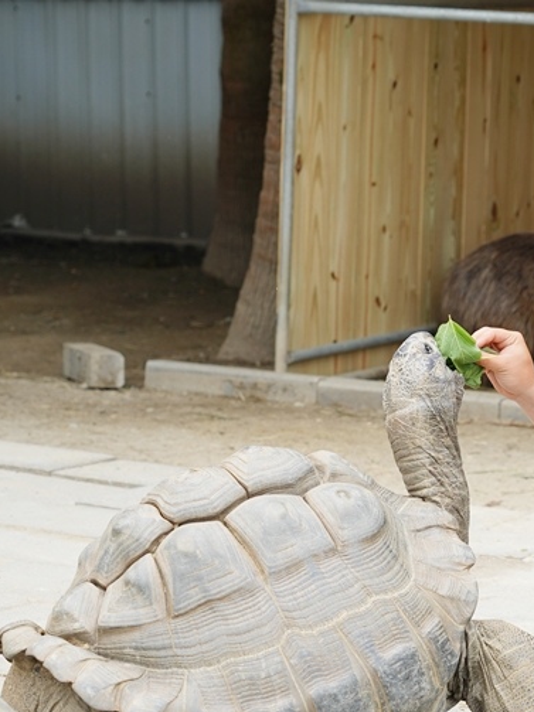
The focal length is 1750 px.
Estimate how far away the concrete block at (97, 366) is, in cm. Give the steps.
Edge pixels: (61, 366), (125, 366)
Actual size ≈ 33.2 cm
Size in the image = 125 − 61 = 64 px
Depth = focal length × actual size ÷ size in the image = 1750 × 33.2 ÷ 64 = 907.8 cm
